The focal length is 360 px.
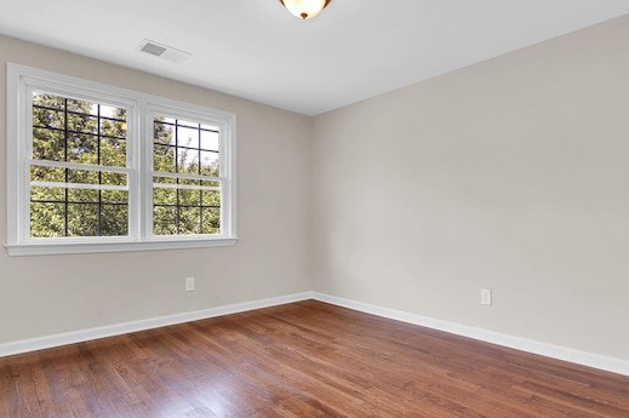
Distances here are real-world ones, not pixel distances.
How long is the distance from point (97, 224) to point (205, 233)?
1079 millimetres

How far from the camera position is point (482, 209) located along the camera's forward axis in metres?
3.26

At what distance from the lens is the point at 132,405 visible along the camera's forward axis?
2.17m

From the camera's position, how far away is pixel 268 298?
182 inches

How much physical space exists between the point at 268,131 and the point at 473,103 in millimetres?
2484

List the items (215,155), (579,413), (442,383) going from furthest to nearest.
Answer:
(215,155), (442,383), (579,413)

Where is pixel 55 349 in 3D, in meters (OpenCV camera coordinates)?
(-2.15, 1.18, 3.11)

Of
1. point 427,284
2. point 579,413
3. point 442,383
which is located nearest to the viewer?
point 579,413

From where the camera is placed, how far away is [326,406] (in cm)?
210

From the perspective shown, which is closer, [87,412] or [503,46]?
[87,412]

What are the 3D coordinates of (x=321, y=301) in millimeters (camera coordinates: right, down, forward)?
(110, 1255, 4876)

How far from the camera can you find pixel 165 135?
3.95 m

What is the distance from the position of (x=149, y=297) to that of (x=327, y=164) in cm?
266

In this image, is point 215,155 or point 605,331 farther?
point 215,155

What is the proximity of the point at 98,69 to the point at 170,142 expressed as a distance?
0.88m

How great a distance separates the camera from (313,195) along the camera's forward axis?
512 centimetres

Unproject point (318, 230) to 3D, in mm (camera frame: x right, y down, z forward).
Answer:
(62, 307, 5006)

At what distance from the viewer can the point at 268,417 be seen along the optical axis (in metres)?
2.00

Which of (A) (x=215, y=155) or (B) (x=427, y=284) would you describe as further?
(A) (x=215, y=155)

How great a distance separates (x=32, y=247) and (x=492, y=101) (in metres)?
4.14

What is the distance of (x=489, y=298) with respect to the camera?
3.17 meters

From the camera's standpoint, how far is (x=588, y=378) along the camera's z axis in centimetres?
237

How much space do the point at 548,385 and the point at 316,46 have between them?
10.1 feet
